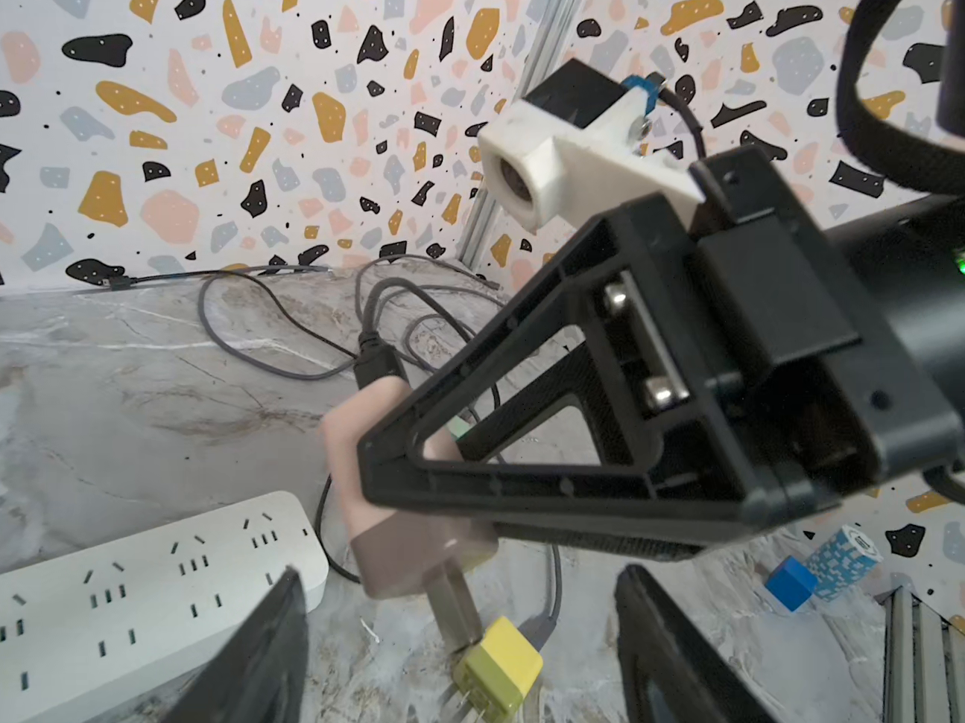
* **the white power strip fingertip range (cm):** 28
